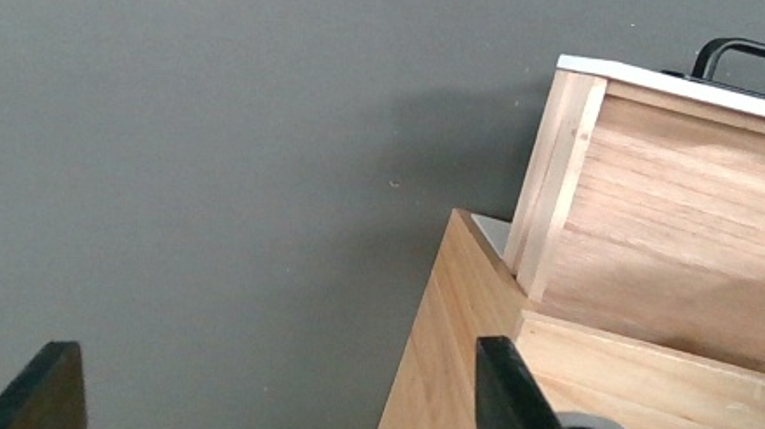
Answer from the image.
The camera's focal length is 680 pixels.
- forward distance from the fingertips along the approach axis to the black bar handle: 26.2 cm.
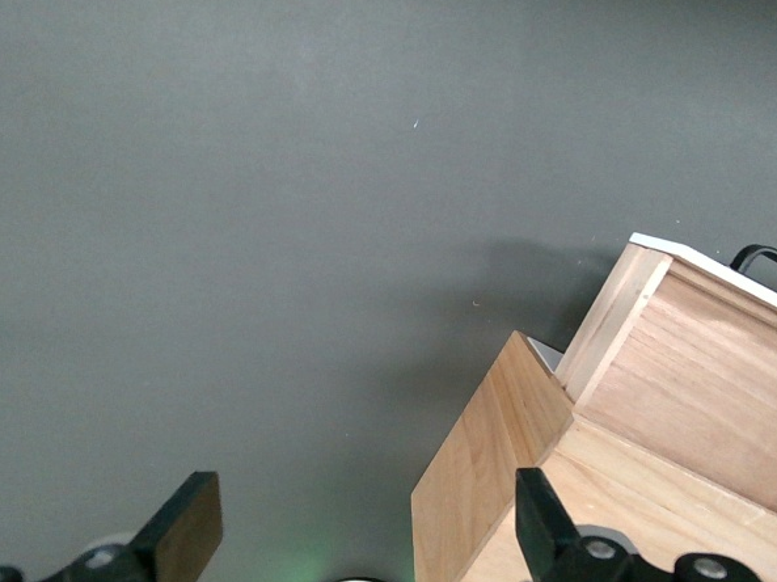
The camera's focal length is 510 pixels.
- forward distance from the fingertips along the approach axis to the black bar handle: 26.2 cm.
